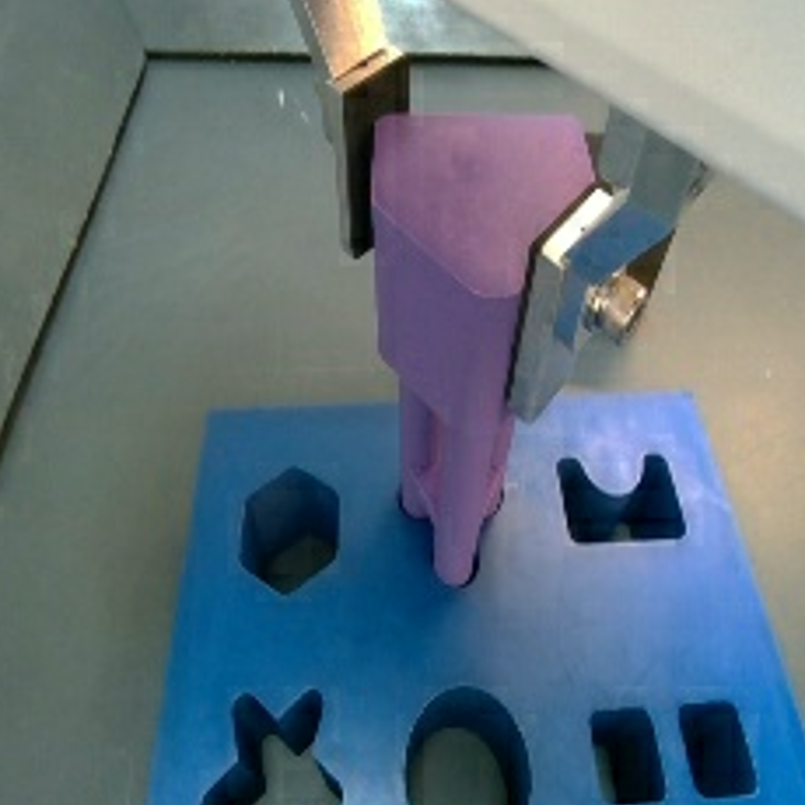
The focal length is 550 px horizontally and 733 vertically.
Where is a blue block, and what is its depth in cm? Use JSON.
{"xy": [610, 617], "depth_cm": 20.9}
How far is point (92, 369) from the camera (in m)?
0.320
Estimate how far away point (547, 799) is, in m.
0.181
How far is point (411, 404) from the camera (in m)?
0.191
